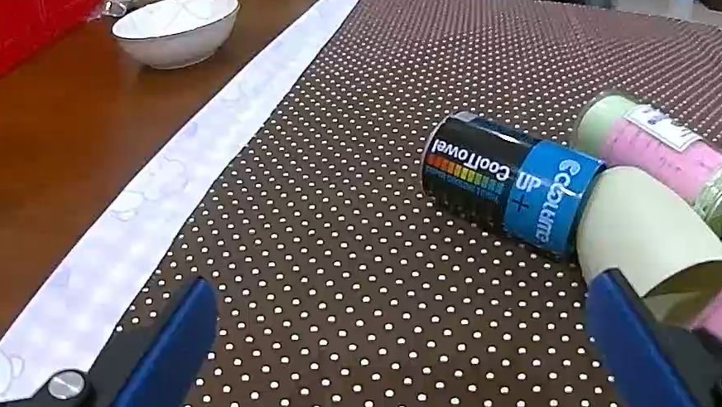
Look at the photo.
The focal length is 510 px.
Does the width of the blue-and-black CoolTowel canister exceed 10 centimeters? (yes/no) No
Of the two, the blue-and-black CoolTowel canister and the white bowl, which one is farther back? The white bowl
